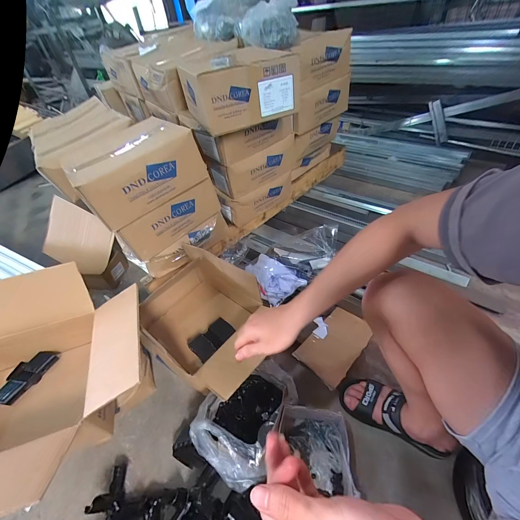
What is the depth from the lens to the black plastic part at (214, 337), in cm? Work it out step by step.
Edge pixels: (194, 354), (227, 321)
Actual size parallel to the image plane ~ 14.3 cm
Size in the image = sqrt((227 - 194)**2 + (354 - 321)**2) = 47 px
Focal length ~ 260 px
Distance from the camera = focal length * actual size / size in the image = 260 * 14.3 / 47 = 79.1 cm
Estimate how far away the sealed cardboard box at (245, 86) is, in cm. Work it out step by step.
Edge pixels: (182, 89), (299, 89)
Actual size parallel to the image plane ~ 33.7 cm
Size in the image = 299 - 182 = 117 px
Distance from the camera = focal length * actual size / size in the image = 260 * 33.7 / 117 = 74.9 cm
